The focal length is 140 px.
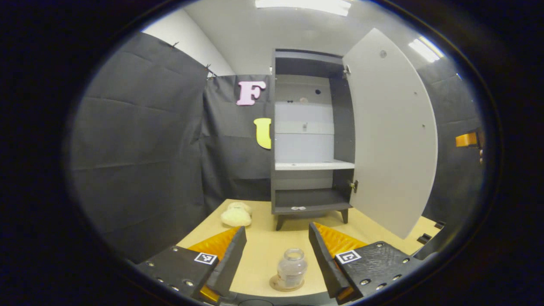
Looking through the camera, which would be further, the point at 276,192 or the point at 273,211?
the point at 276,192

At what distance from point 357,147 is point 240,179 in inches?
21.85

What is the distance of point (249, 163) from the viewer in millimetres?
685

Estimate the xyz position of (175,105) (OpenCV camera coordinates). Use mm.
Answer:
(-462, -259, 514)

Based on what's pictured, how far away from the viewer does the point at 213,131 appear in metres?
0.684

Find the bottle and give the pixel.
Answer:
(291,268)

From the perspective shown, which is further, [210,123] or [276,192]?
[210,123]

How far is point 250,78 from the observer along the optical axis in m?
0.787

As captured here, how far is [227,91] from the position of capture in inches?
29.17

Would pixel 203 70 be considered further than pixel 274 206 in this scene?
Yes

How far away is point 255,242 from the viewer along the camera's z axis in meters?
0.268

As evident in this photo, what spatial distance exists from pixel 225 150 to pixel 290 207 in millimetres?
491

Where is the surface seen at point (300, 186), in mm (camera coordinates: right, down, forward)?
(94, 127, 439)

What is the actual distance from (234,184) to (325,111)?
56.3cm

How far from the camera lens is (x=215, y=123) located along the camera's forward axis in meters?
0.682

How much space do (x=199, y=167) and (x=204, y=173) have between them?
0.149 ft

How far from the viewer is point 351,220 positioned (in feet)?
1.086

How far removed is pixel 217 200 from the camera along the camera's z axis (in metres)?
0.672
